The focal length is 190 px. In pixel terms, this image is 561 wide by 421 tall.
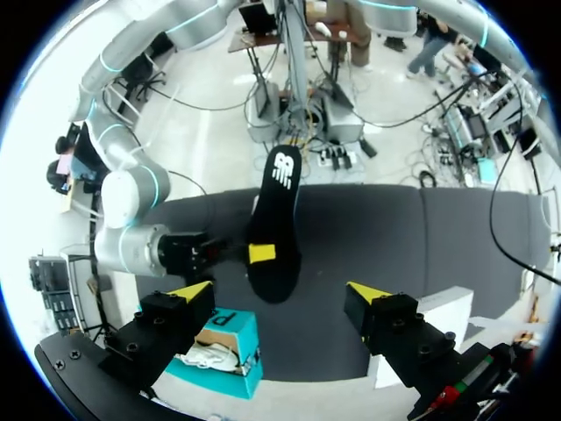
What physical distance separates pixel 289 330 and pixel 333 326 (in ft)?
0.459

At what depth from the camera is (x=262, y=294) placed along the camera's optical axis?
27.9 centimetres

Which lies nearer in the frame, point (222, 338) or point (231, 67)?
point (222, 338)

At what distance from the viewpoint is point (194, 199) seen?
0.623 metres

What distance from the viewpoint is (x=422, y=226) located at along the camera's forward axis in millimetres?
484

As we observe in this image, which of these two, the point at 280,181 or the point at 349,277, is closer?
the point at 280,181

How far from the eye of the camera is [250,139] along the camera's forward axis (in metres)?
1.439

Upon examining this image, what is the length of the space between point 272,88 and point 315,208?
1100 mm

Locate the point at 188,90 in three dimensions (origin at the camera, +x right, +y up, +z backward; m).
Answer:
(-1.192, 1.590, -1.751)

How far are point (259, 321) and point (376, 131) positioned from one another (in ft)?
5.150

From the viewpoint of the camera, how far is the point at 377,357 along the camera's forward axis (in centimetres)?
38.1

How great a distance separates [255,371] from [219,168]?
1433 mm

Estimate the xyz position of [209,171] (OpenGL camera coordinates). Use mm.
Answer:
(-617, 378, -1491)

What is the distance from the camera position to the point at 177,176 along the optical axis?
157.0 cm

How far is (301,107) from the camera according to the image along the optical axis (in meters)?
1.058

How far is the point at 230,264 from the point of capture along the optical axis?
22.43 inches

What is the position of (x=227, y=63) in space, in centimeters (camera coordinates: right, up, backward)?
(-69.9, 196.8, -173.1)

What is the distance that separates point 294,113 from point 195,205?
0.926 m

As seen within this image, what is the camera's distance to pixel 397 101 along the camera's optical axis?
4.277ft

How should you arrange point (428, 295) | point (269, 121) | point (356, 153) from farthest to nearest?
1. point (356, 153)
2. point (269, 121)
3. point (428, 295)

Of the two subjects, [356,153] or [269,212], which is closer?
[269,212]

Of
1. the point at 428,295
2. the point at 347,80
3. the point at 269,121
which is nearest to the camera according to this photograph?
the point at 428,295

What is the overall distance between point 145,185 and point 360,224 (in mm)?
565
